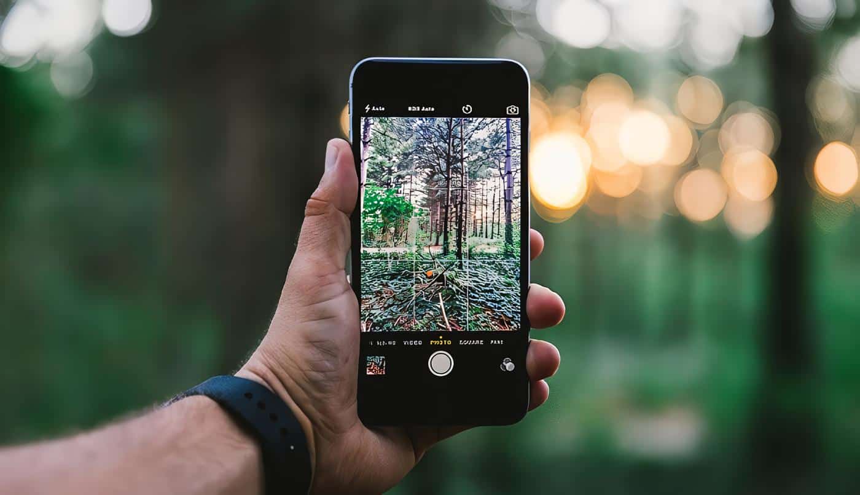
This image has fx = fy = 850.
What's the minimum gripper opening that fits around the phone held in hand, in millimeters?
66 millimeters.
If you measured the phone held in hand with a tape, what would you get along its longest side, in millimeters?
138 millimeters.
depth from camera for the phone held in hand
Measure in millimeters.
321 millimeters.
